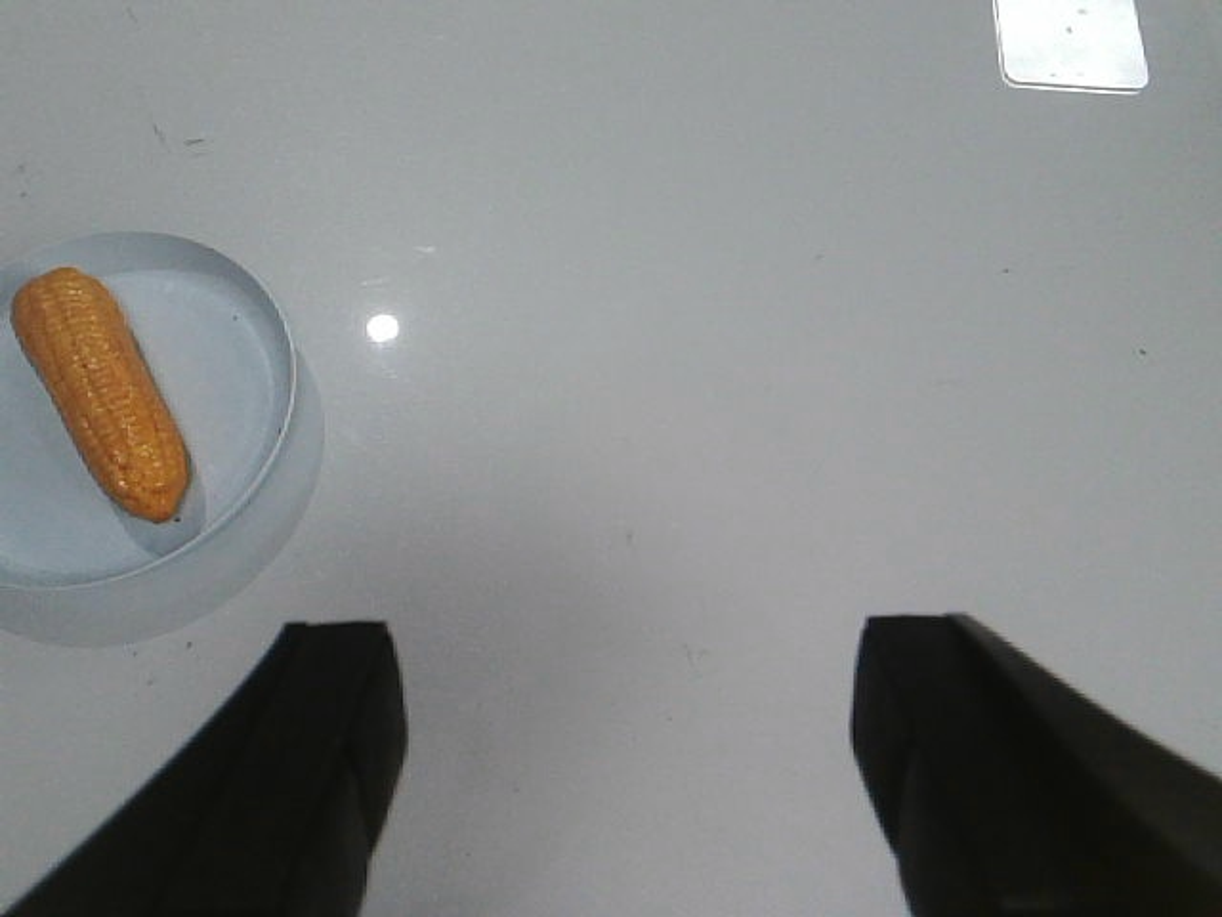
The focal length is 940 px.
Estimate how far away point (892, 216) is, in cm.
51.1
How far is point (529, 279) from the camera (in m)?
0.492
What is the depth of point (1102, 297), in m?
0.493
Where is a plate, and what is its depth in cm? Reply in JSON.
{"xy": [210, 329], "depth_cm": 47.8}
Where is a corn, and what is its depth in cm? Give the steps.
Position in the image: (69, 323)
Endpoints: (44, 273), (167, 519)
Span in pixels = √((167 − 44)² + (519 − 273)²) = 275 px
Physical span ≈ 13.2 cm
Distance from the camera = focal length × physical span ÷ span in pixels = 940 × 13.2 ÷ 275 = 45.1 cm
